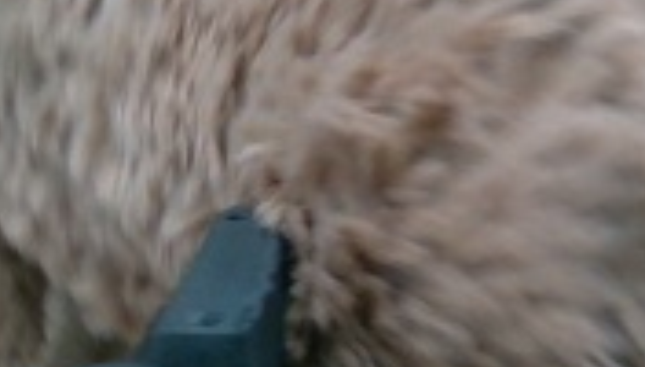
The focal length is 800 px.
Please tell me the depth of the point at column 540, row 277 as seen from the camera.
7.4 centimetres

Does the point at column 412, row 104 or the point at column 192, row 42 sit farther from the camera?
The point at column 192, row 42

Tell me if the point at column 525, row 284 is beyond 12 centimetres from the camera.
No

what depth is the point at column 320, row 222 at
8.3 centimetres

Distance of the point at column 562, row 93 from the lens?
7.8 centimetres

